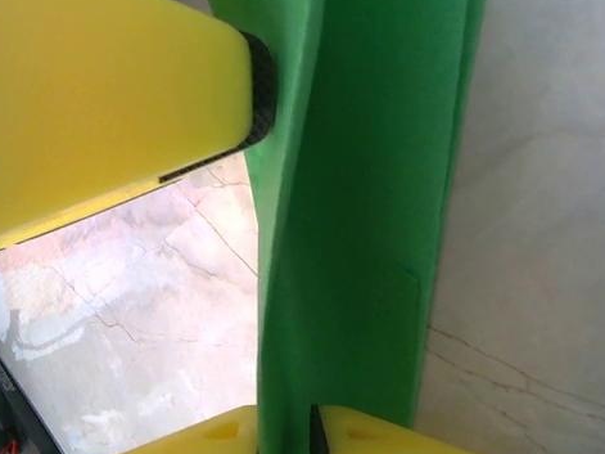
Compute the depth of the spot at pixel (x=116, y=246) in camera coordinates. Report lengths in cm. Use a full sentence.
The distance between the lens and the spot at pixel (x=116, y=246) is 16.3 cm.
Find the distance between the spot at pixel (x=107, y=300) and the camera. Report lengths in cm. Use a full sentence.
The spot at pixel (x=107, y=300) is at a depth of 18.3 cm.
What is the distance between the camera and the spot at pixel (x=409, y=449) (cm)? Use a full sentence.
The camera sees the spot at pixel (x=409, y=449) at a depth of 7.1 cm.
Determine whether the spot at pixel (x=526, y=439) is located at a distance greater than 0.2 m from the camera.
nope
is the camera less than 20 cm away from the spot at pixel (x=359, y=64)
yep
